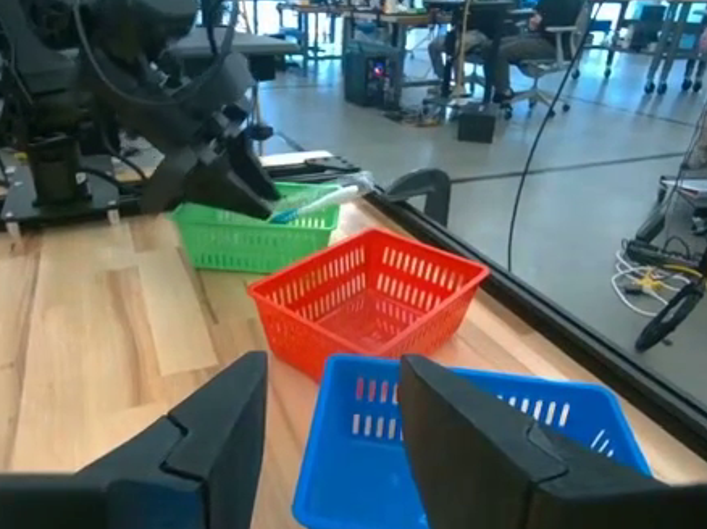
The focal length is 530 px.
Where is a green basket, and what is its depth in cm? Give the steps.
Position in the image: (231, 241)
Opposite edges: (182, 238), (328, 239)
Size in the image = sqrt((328 - 182)**2 + (239 - 238)**2) = 146 px
Physical size ~ 13.6 cm
Depth = focal length * physical size / size in the image = 530 * 13.6 / 146 = 49.4 cm
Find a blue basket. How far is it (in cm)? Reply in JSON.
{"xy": [357, 510], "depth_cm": 27.4}
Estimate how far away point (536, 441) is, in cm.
6.8
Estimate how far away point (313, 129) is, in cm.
400.6
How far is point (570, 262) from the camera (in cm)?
230.9
